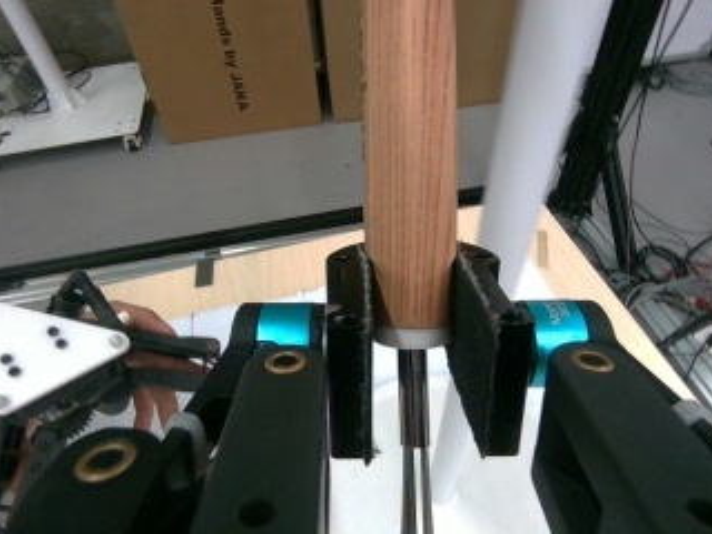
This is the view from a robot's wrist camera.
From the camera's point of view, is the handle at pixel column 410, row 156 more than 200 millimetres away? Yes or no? No
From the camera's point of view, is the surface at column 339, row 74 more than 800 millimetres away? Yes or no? Yes
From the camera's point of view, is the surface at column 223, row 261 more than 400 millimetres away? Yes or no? Yes
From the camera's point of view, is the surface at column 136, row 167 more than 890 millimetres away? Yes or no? Yes
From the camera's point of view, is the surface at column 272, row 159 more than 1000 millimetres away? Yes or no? Yes
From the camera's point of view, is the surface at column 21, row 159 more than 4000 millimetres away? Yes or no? No
